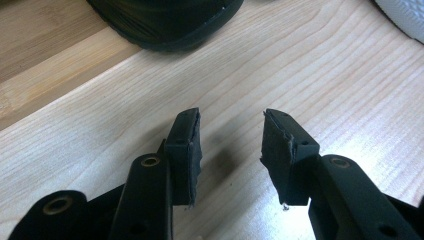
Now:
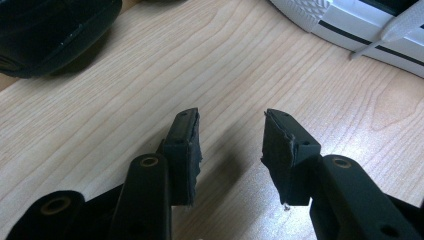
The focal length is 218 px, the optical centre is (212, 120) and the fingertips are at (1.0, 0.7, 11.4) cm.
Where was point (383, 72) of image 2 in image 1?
out of view
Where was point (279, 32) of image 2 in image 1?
[382, 35]
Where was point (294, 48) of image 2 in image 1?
[397, 52]
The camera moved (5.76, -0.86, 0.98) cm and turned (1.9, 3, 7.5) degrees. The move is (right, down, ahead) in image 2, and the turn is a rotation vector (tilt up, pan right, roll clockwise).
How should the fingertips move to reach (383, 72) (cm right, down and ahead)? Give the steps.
Match in image 1: out of view, so can't triangulate
Depth ~ 14.6 cm
Right of the camera = (x - centre x) * depth / focal length = (383 - 212) * 14.6 / 218 = 11.5 cm
Down from the camera = (y - centre y) * depth / focal length = (72 - 120) * 14.6 / 218 = -3.2 cm
Offset = (right, down, depth) - fingertips = (11.5, -3.2, 14.6) - (1.0, 0.7, 11.4) = (10.5, -3.9, 3.2) cm
Between the fingers? no
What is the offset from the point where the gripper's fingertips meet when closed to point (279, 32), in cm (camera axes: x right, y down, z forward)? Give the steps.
Match in image 1: (382, 35)
Lens distortion: small
With the camera's turn undone = (382, 35) rotated by (-1.9, -3, -7.5) degrees = (351, 27)
Shift in x = 351 - 279 = 72 px
Pixels from centre = 351 - 212 = 139 px
Depth = (focal length * move right - pixels from centre * move ahead) / shift = (218 * 5.76 - 139 * 0.98) / 72 = (1255.68 - 136.22) / 72 = 1119.46 / 72 = 15.5 cm
Right of the camera = (x - centre x) * depth / focal length = (279 - 212) * 15.5 / 218 = 4.8 cm
Down from the camera = (y - centre y) * depth / focal length = (32 - 120) * 15.5 / 218 = -6.3 cm
Offset = (right, down, depth) - fingertips = (4.8, -6.3, 15.5) - (1.0, 0.7, 11.4) = (3.8, -7.0, 4.1) cm
Between the fingers? no
